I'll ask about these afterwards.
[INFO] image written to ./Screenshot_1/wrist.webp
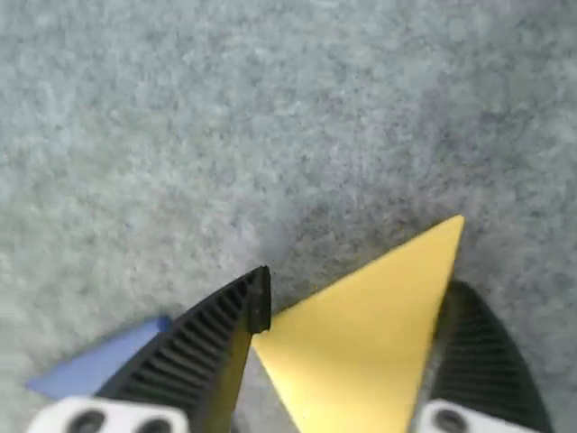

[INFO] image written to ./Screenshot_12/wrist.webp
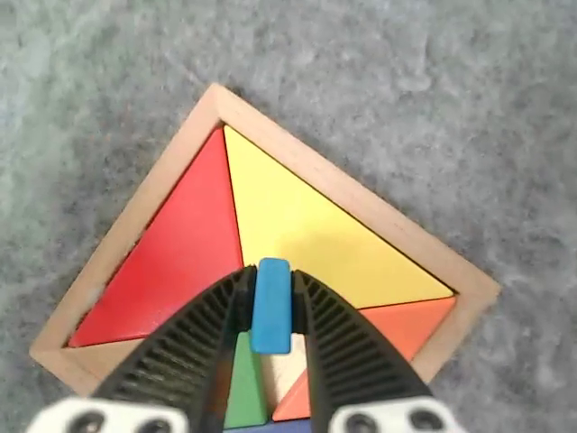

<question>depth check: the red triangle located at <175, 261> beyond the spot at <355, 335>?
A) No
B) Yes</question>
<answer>B</answer>
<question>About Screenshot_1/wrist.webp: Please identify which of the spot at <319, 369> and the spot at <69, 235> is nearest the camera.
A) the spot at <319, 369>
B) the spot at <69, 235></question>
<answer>A</answer>
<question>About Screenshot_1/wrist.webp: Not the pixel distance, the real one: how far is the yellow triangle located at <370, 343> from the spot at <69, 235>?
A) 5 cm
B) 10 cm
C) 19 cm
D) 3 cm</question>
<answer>B</answer>
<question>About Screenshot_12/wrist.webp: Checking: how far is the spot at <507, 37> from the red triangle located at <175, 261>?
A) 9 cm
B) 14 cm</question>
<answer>B</answer>
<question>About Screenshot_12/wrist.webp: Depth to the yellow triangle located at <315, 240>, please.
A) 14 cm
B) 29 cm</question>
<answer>A</answer>
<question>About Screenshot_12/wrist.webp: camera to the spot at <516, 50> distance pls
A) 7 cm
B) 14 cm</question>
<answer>B</answer>
